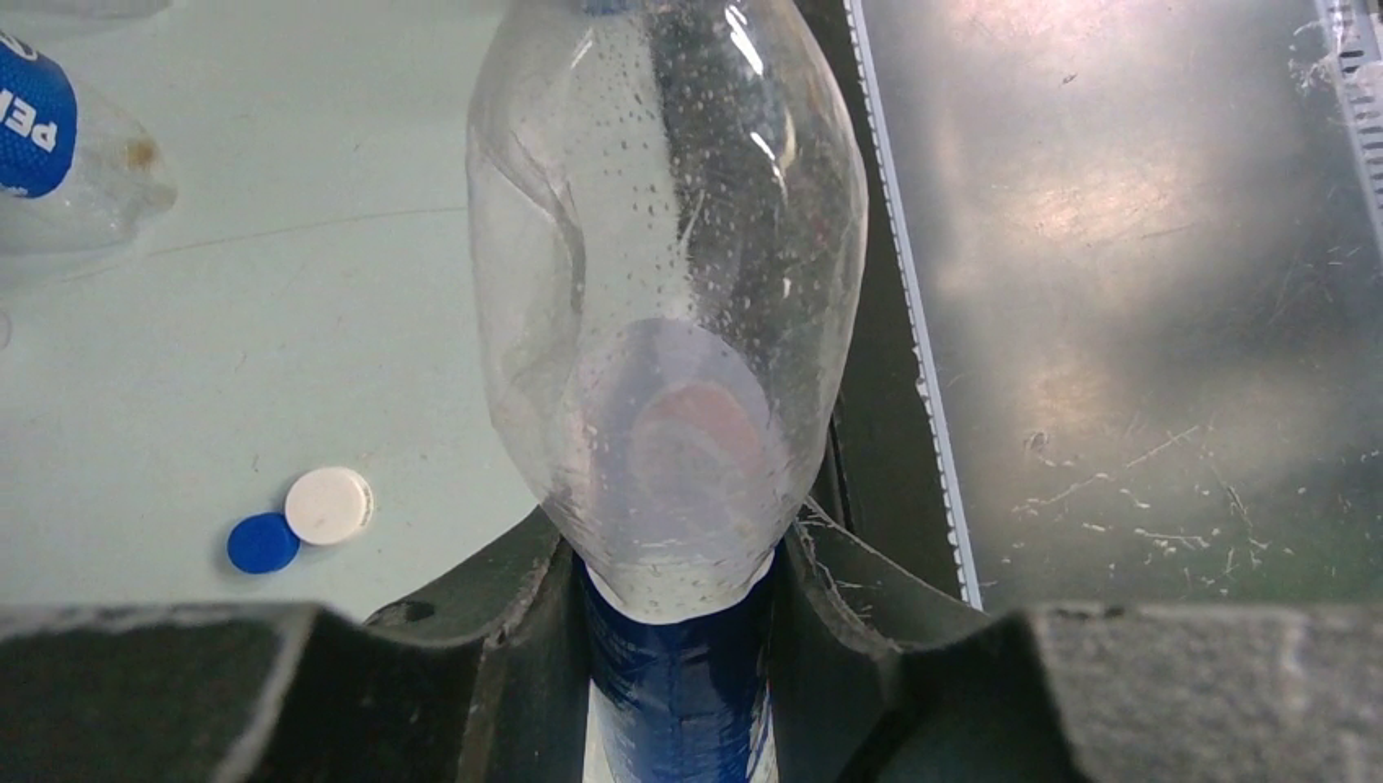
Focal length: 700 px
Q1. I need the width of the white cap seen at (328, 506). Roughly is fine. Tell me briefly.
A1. About 42 millimeters across.

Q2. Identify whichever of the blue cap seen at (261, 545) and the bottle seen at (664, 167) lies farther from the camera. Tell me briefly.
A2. The blue cap, by depth.

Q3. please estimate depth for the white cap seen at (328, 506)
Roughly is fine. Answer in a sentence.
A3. It's roughly 354 millimeters from the lens.

